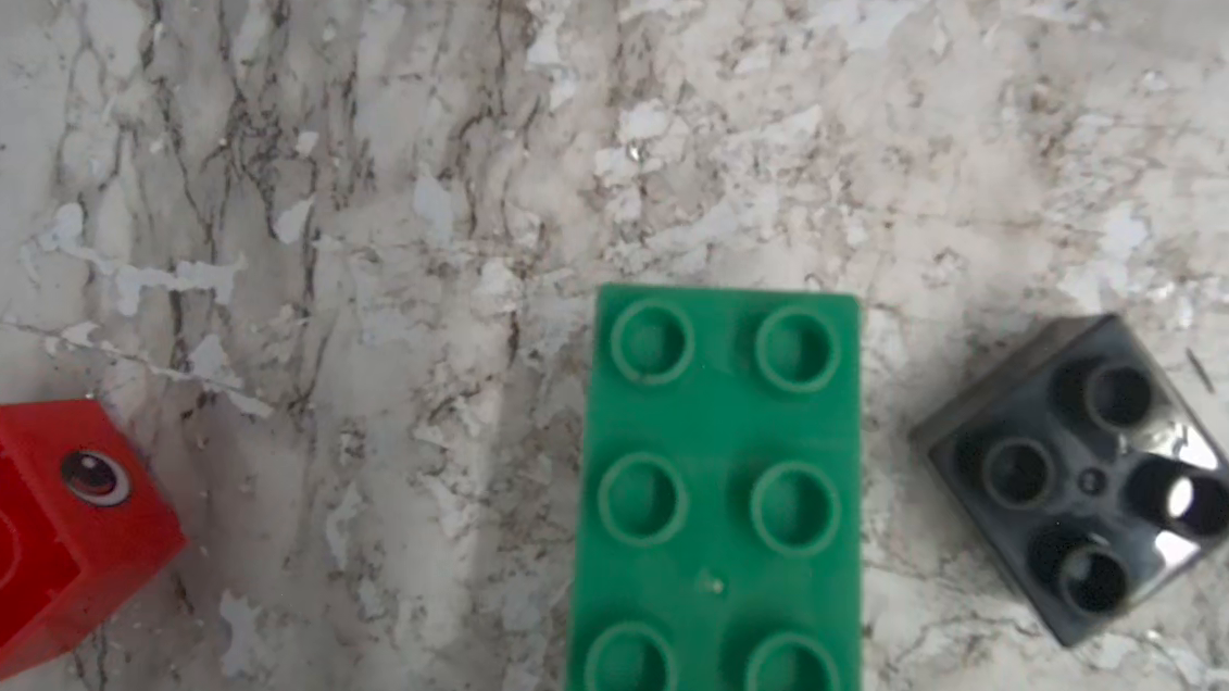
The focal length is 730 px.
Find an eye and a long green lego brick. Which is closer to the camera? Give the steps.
Eye: at (96, 477), depth ~ 12.4 cm
Long green lego brick: at (712, 690), depth ~ 7.3 cm
Compare the depths: 7.3 < 12.4
Closer: long green lego brick
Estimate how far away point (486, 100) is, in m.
0.132
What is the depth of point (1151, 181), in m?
0.118
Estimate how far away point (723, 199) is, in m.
0.126
